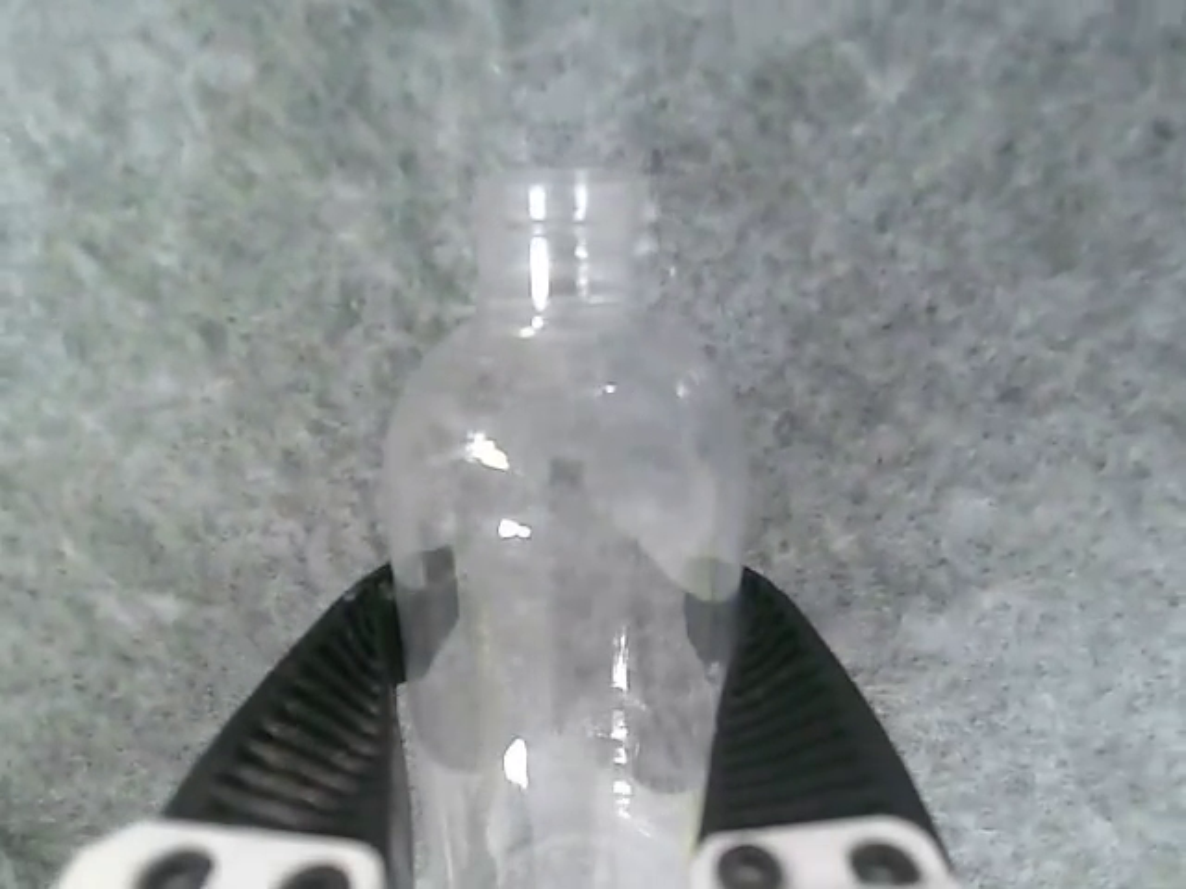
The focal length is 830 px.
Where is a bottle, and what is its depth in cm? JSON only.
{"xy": [566, 458], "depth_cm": 12.2}
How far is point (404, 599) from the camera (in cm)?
12.9
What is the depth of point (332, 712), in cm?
9.4
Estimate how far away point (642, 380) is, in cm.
11.9
